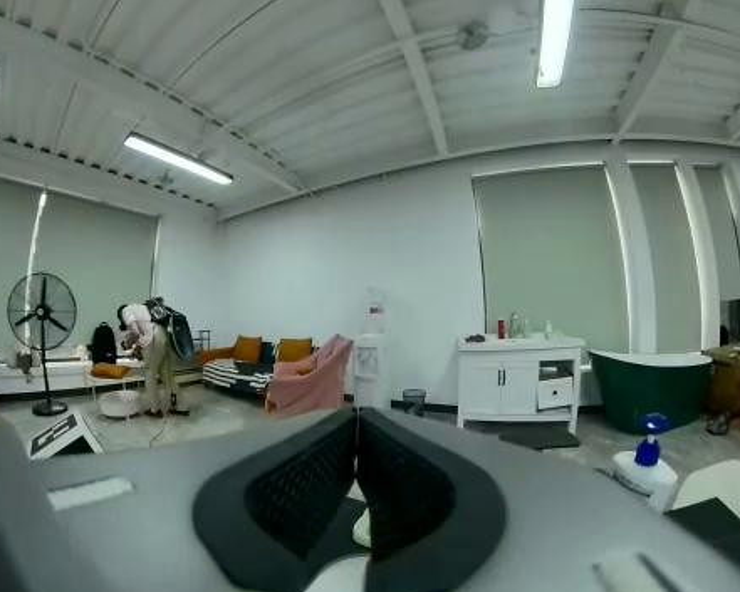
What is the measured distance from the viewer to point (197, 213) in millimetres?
3432

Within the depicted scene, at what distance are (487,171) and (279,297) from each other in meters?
2.892

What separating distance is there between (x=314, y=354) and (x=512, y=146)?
2782mm

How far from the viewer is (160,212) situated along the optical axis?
9.502 feet

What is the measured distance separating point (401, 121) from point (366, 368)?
2.324m

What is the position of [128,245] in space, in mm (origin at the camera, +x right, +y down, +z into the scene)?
(-3356, -679, 2652)

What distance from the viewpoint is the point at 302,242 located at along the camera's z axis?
10.304 feet

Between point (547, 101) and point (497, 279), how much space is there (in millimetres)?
1708

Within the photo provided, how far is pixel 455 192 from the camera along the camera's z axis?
2462 mm

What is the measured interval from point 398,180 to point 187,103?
2215 mm

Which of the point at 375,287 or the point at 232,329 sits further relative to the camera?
the point at 232,329

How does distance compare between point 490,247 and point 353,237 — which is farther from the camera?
point 353,237

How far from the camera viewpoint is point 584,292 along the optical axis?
2011 millimetres

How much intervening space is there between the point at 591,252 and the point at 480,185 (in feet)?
4.243

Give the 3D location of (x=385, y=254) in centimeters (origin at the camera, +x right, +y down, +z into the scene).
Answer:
(16.4, -45.3, 271.0)

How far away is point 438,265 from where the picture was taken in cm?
248.7

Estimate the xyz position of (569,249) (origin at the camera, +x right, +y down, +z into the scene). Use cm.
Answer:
(192.5, -43.6, 207.9)

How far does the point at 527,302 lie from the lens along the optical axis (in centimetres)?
220.9

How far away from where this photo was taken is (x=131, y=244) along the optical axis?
8.839ft

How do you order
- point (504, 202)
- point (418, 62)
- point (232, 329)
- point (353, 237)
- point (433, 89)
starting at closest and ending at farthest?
point (418, 62) → point (433, 89) → point (504, 202) → point (353, 237) → point (232, 329)

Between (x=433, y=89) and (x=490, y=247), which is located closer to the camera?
(x=433, y=89)

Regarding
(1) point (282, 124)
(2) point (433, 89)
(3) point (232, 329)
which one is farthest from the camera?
(3) point (232, 329)

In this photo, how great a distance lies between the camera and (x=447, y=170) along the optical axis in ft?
8.203
